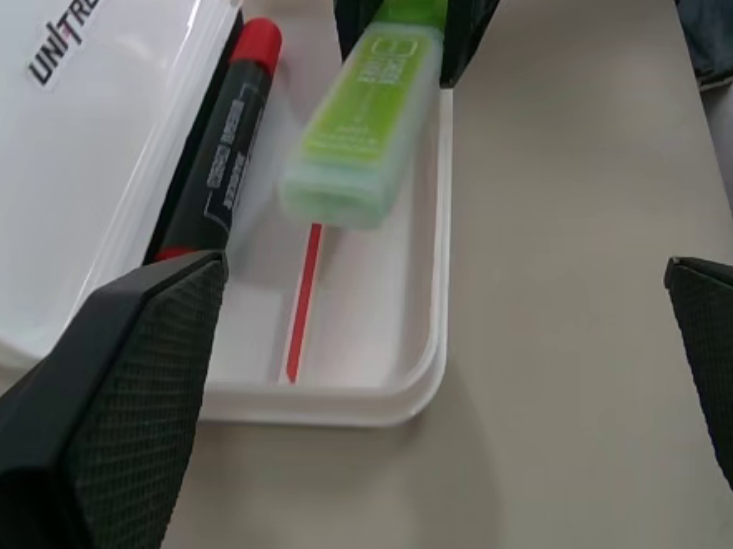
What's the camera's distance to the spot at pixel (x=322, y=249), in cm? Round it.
Somewhere near 20 cm.
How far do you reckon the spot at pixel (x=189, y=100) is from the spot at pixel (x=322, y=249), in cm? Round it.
About 7 cm apart.
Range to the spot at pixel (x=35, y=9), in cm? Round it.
It's roughly 18 cm from the lens.
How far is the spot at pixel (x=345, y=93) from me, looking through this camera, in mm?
Approximately 183 mm.
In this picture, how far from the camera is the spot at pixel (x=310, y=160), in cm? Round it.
I'd say 17 cm.
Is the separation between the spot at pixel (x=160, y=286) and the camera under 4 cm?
nope
